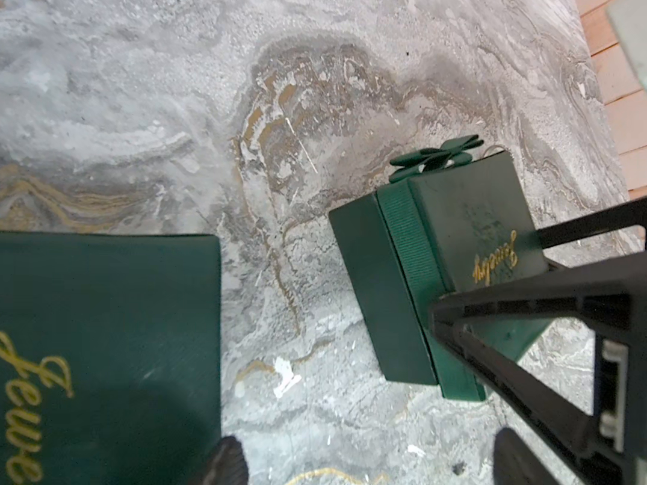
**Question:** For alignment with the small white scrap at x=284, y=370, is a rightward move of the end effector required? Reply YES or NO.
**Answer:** NO

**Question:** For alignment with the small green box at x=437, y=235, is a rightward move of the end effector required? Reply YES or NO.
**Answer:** YES

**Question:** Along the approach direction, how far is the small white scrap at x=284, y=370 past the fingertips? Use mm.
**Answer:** 56 millimeters

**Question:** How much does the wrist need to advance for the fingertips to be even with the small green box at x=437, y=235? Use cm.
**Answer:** 7.6 centimeters

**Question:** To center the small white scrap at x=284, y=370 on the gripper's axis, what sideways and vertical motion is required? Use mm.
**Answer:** 33 millimeters left, 34 millimeters down

